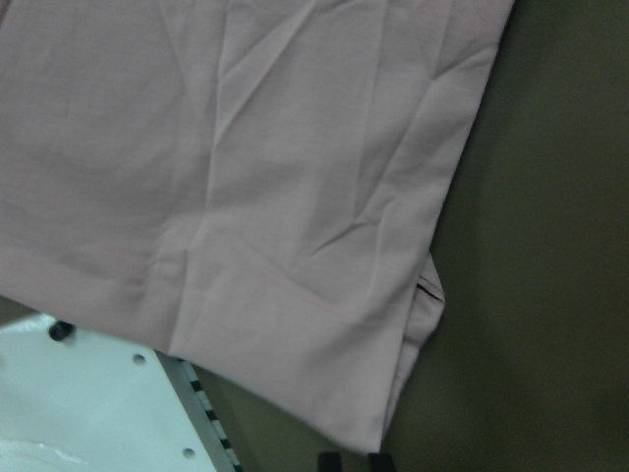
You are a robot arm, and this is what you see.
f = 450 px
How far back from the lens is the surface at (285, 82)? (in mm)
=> 198 mm
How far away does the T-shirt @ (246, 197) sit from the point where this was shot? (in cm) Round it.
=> 21 cm
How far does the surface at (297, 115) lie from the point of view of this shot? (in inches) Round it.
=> 8 in
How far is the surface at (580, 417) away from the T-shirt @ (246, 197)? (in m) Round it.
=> 0.19 m
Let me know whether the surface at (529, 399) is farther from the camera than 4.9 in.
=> Yes
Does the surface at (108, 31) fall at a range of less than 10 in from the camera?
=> Yes
